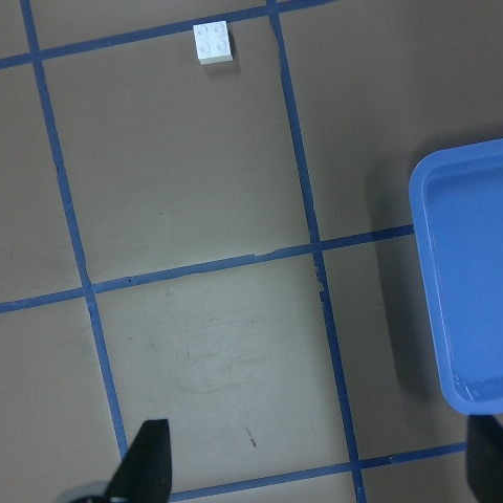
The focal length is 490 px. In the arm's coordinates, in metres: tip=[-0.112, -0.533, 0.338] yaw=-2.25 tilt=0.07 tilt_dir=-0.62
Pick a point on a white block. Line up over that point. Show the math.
White block: pixel (213, 42)
Spot straight below the gripper: (293, 294)
Error right in the picture ≈ -0.072 m
Error up in the picture ≈ 0.244 m
Picture right, in the arm's axes = (cos(yaw), sin(yaw)) = (cos(-2.25), sin(-2.25)) = (-0.628, -0.778)
Picture up, in the arm's axes = (-sin(yaw), cos(yaw)) = (0.778, -0.628)
Move = error right × picture right + error up × picture up = -0.072 × (-0.628, -0.778) + 0.244 × (0.778, -0.628) = (0.235, -0.097) m
Goal = tip + move = (-0.112, -0.533) + (0.235, -0.097) = (0.123, -0.630) m
Distance to move = √(0.235² + (-0.097)²) = 0.254 m
Lined up already (within 0.02 m)? 0.254 ≥ 0.02, so no
